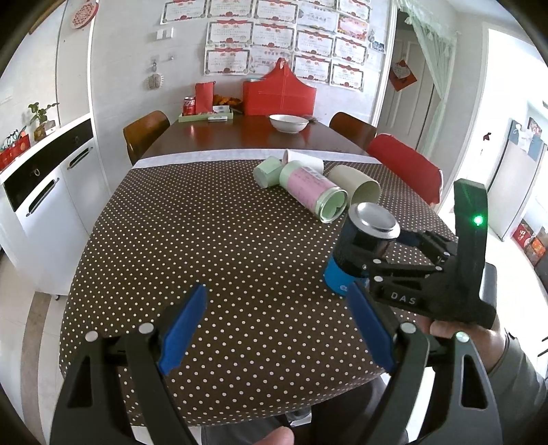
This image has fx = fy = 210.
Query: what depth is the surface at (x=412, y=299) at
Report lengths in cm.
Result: Measured from the camera, the surface at (x=412, y=299) is 12.9 cm away.
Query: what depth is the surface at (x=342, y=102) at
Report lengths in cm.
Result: Measured from the camera, the surface at (x=342, y=102) is 129.4 cm away.
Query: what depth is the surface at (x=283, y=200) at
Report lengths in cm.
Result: Measured from the camera, the surface at (x=283, y=200) is 42.0 cm away.
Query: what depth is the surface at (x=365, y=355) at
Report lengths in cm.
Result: Measured from the camera, the surface at (x=365, y=355) is 19.8 cm away.
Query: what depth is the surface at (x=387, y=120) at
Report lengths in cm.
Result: Measured from the camera, the surface at (x=387, y=120) is 204.4 cm away.
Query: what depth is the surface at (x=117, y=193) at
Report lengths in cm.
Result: Measured from the camera, the surface at (x=117, y=193) is 38.9 cm away.
